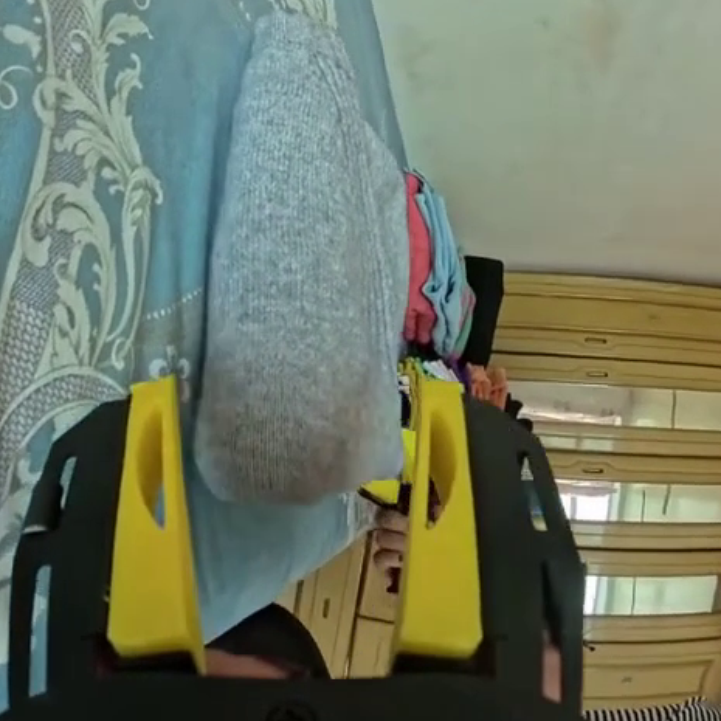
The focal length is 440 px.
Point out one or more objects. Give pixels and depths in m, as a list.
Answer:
- folded gray sweater (301,289): 0.229 m
- yellow wooden cabinet (627,413): 1.668 m

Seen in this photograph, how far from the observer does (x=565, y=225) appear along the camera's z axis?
153.6 centimetres

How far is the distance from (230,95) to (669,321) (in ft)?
6.676

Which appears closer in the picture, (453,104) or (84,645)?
(84,645)

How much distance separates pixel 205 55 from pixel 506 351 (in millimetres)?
1725

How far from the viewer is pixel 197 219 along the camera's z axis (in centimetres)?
23.2

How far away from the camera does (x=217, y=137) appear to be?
24.8 centimetres

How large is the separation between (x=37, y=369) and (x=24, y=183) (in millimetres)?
69

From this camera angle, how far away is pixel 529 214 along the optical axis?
1.506 m

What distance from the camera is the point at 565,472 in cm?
166.6

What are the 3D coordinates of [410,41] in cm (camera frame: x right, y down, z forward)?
(13.8, -72.9, 85.3)

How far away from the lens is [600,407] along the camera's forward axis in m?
1.703

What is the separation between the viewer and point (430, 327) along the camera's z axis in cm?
114.6

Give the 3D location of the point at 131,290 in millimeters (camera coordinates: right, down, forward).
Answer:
(-104, -34, 180)

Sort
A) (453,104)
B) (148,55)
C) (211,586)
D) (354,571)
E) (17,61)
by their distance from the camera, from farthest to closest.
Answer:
(354,571) → (453,104) → (211,586) → (148,55) → (17,61)

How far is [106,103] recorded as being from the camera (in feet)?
0.508

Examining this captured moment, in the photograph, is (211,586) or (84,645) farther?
(211,586)

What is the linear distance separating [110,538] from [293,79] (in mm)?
280
